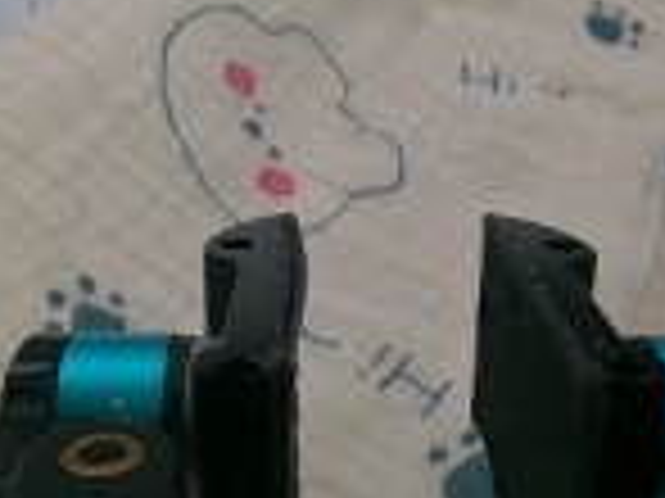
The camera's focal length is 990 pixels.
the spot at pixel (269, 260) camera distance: 94mm
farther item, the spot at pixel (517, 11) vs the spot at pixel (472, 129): the spot at pixel (517, 11)
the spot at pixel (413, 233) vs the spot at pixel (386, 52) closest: the spot at pixel (413, 233)
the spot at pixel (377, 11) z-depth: 243mm
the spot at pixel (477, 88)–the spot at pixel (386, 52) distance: 23mm
